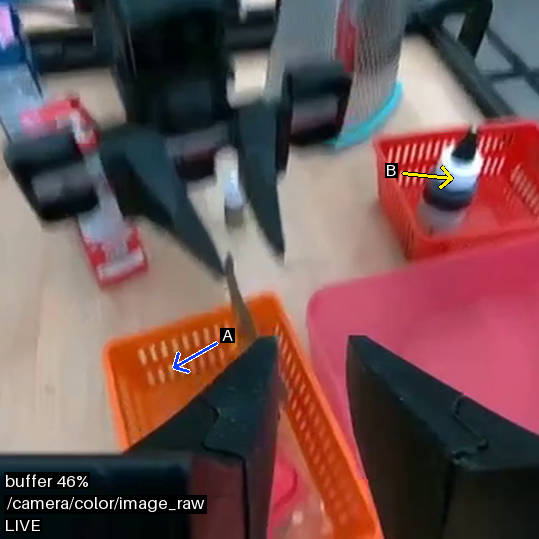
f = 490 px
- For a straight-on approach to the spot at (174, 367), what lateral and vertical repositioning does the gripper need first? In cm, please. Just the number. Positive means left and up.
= 7.0, -11.6
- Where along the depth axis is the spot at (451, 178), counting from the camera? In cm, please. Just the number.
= 32.5
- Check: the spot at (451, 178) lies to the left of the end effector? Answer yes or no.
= no
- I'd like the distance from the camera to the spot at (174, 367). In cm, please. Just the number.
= 31.9
